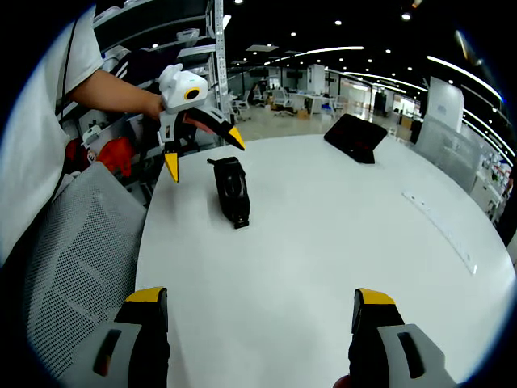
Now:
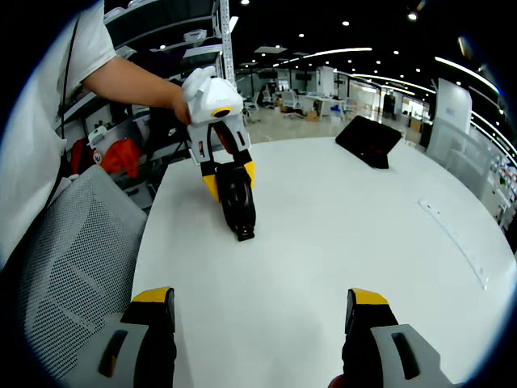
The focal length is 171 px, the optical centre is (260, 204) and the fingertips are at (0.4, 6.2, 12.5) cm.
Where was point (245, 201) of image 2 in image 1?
[240, 192]
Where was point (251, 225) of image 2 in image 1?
[246, 214]
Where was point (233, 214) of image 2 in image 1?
[229, 204]
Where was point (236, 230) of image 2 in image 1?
[232, 219]
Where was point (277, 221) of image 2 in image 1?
[270, 213]
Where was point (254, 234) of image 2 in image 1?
[249, 223]
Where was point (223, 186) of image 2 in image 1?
[220, 179]
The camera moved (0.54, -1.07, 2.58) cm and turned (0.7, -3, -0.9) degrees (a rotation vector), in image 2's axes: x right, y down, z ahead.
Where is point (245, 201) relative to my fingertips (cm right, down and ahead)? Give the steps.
Match in image 1: (240, 192)
Lens distortion: small
Without the rotation = (240, 192) rotated by (-0.7, 3, 0.9) degrees = (249, 194)
Parallax in y = 194 - 201 = -7 px, too small to triangulate
Depth ~ 24.0 cm
Right of the camera = (x - centre x) * depth / focal length = (245 - 260) * 24.0 / 171 = -2.1 cm
Down from the camera = (y - centre y) * depth / focal length = (201 - 204) * 24.0 / 171 = -0.4 cm
From the fingertips = (right, down, depth) - fingertips = (-2.1, -0.4, 24.0) - (0.4, 6.2, 12.5) = (-2.5, -6.6, 11.5) cm
Would the fingertips close on that exact spot? no
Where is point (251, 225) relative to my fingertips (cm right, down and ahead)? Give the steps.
Match in image 1: (246, 214)
Lens distortion: small
Without the rotation = (246, 214) rotated by (-0.7, 3, 0.9) degrees = (255, 216)
Parallax in y = 216 - 225 = -9 px, too small to triangulate
Depth ~ 24.9 cm
Right of the camera = (x - centre x) * depth / focal length = (251 - 260) * 24.9 / 171 = -1.3 cm
Down from the camera = (y - centre y) * depth / focal length = (225 - 204) * 24.9 / 171 = 3.1 cm
From the fingertips = (right, down, depth) - fingertips = (-1.3, 3.1, 24.9) - (0.4, 6.2, 12.5) = (-1.7, -3.1, 12.4) cm
Would the fingertips close on that exact spot? no
